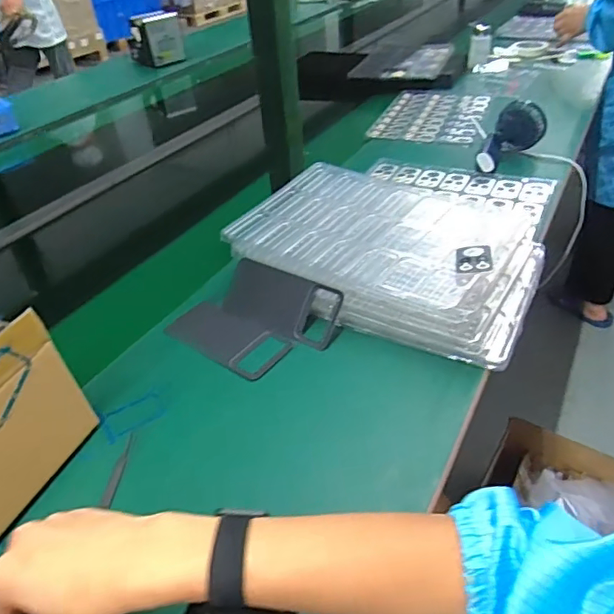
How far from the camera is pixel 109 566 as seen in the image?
30.1 centimetres

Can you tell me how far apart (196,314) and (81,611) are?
406 mm

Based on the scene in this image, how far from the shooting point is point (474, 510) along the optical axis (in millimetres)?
303

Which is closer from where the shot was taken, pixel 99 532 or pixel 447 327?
pixel 99 532

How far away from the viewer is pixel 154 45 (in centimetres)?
167.3

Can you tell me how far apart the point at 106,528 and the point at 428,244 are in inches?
17.93

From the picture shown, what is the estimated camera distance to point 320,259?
605mm

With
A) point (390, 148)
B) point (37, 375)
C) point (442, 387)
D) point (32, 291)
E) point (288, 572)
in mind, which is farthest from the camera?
point (32, 291)

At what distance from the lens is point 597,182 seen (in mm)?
1369

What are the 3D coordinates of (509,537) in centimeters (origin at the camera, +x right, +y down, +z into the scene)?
(10.7, 12.2, 27.1)

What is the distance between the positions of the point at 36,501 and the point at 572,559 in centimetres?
42.8

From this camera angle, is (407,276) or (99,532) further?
(407,276)

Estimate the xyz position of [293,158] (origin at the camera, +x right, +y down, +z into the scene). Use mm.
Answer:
(-20, -216, 747)

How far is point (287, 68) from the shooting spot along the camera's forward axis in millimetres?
686

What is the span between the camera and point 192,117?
1.88 meters

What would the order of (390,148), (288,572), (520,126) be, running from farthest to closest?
(390,148), (520,126), (288,572)

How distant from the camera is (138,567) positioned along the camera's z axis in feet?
0.98

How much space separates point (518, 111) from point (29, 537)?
0.96 meters

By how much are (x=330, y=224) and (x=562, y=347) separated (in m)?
1.41

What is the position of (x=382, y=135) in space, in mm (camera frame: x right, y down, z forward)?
(158, -361, 1082)

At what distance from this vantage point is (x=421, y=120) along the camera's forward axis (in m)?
1.13

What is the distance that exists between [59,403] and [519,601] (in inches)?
15.83

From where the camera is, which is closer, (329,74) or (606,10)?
(606,10)
